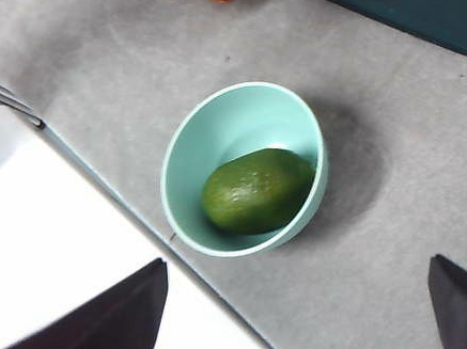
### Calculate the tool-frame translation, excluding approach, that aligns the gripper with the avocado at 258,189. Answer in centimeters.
Left 2.6 centimeters and down 6.0 centimeters.

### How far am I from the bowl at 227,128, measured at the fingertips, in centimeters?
25.3 centimeters.

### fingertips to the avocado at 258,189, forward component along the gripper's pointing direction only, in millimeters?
177 millimeters.

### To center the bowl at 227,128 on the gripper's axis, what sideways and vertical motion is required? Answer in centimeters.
Left 5.4 centimeters and down 4.0 centimeters.

